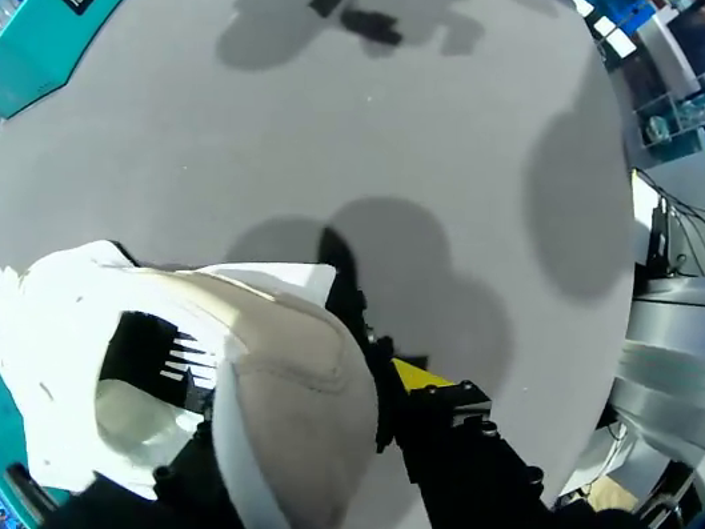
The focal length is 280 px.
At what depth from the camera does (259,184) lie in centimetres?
14.7

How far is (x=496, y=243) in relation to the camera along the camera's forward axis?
0.152 m

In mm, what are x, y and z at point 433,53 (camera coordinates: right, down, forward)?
(56, -147, 151)

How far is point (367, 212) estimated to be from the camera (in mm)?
149

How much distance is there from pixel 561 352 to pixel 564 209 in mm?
101

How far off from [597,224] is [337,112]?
0.207 m

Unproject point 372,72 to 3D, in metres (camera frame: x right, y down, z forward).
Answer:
(0.012, -0.122, 0.150)

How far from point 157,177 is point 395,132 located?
0.152m

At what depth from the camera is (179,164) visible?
0.475 feet

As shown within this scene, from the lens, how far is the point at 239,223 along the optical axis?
14.6 cm

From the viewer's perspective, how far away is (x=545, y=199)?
0.504 ft

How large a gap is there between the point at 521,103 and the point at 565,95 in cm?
6.4

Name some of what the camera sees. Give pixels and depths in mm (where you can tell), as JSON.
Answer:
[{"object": "white shoe", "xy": [143, 341]}, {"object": "dark table", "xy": [343, 115], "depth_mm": 149}]

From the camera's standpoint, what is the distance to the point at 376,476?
148mm

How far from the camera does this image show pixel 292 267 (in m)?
0.143
